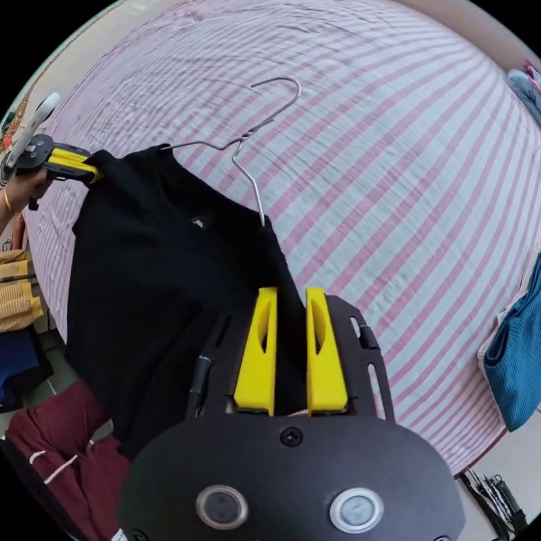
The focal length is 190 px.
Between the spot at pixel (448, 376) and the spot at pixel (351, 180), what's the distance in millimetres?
About 359 millimetres apart.
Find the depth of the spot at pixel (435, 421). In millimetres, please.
It's about 191 millimetres away.
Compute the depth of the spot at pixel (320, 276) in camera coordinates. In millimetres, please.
The spot at pixel (320, 276) sits about 235 millimetres away.
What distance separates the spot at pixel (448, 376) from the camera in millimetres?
It's 195 millimetres away.
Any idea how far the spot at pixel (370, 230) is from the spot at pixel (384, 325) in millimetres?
approx 130 millimetres
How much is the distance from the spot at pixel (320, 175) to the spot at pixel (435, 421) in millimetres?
roughly 483 millimetres
